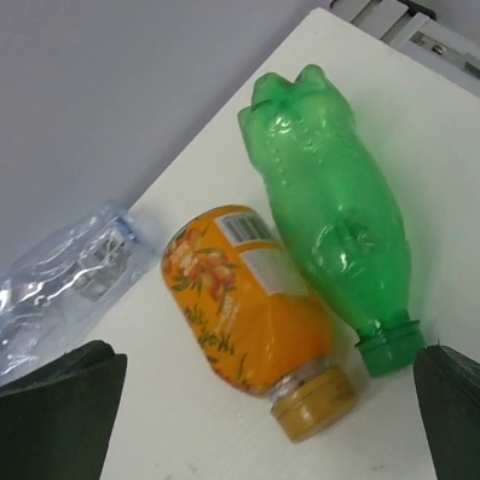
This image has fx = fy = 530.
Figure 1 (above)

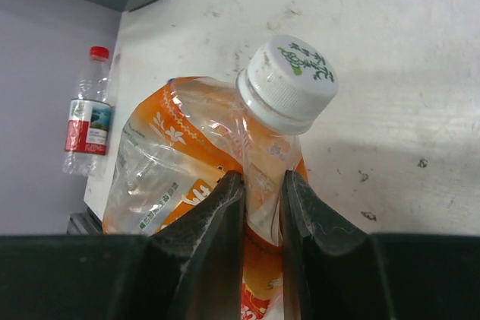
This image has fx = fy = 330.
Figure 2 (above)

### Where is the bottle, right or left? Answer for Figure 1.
right

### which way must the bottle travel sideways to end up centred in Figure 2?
right

